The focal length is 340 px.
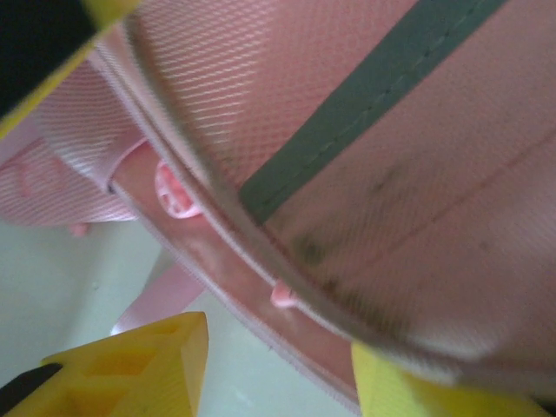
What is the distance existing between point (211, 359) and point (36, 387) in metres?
0.153

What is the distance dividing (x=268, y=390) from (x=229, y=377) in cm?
2.4

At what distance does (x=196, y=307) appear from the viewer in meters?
0.200

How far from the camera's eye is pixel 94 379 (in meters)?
0.060

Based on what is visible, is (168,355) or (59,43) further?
(168,355)

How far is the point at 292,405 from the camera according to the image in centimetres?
18.9

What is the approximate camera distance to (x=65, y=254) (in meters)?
0.222

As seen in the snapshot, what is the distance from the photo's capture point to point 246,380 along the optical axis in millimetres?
195

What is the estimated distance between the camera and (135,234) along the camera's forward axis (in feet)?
0.681

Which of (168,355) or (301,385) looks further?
(301,385)

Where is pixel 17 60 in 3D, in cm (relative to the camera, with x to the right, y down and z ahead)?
(-3.4, -2.0, 4.5)

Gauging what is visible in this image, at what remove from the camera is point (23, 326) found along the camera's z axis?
235 mm

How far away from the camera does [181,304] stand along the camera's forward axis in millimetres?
202

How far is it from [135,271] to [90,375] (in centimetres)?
15.5

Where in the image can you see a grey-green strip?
(373, 96)

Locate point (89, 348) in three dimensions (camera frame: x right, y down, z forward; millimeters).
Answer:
(-39, 29, 71)

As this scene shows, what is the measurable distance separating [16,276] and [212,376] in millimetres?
155

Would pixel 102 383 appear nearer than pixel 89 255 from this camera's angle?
Yes
